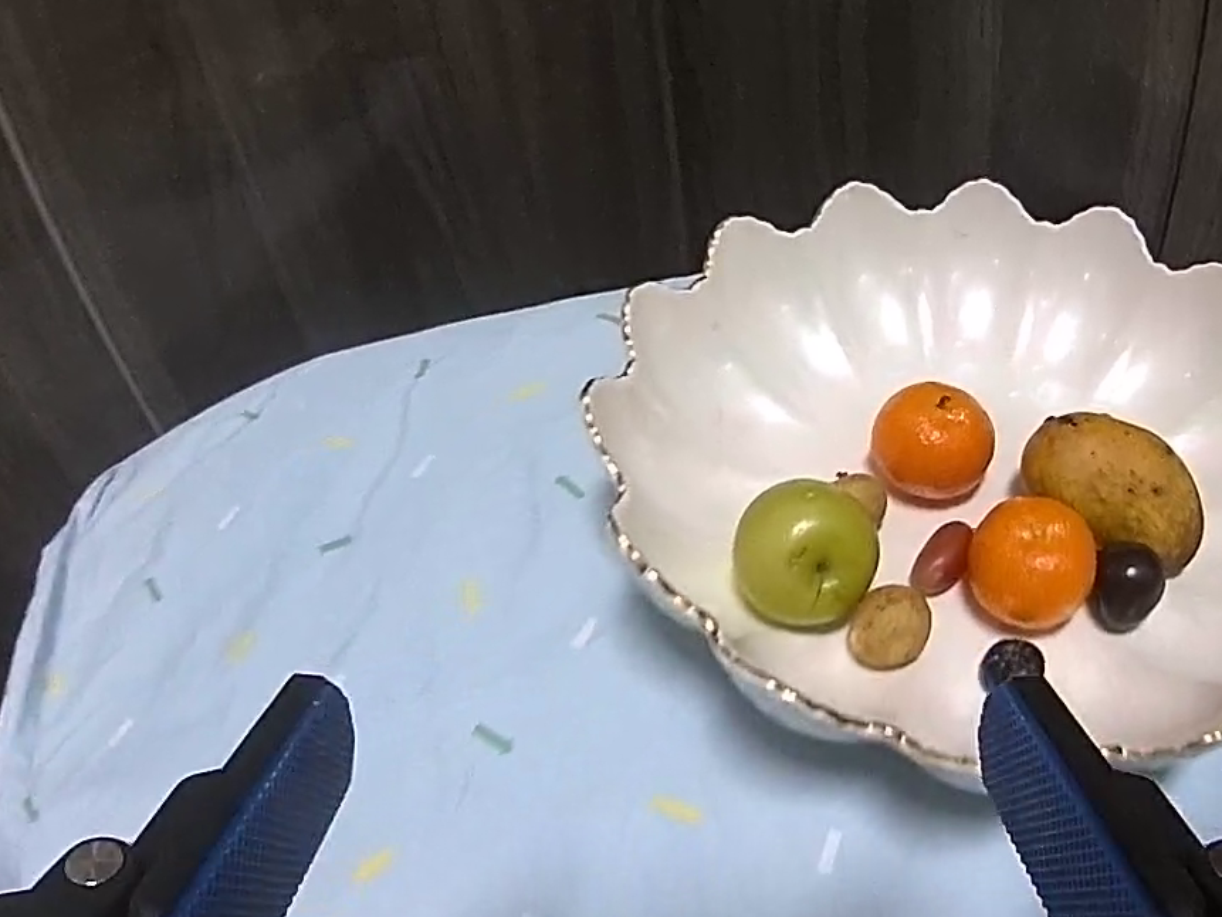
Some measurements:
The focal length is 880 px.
With the gripper opened to 32 mm, will the green apple fit between the fingers? (yes/no) no
Roughly how far is the green apple seen at (805,548) from the white scalloped bowl seen at (758,375) in the actual scene (millimetres)? Just the number. 119
